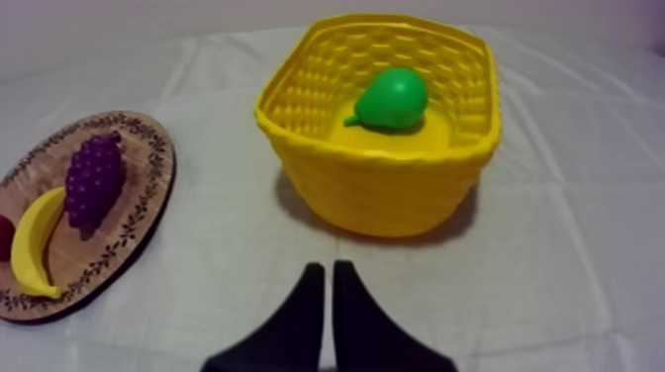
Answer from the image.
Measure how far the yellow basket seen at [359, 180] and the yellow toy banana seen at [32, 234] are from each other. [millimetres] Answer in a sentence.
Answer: That's roughly 325 mm.
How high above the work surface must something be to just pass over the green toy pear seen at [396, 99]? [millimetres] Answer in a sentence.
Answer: Its top is 57 mm up.
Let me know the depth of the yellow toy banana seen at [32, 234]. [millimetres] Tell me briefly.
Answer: Looks like 288 mm.
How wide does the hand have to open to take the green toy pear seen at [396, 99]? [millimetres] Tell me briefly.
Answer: 69 mm, roughly.
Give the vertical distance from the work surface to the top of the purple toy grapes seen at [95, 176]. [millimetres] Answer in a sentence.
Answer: It reaches 48 mm.
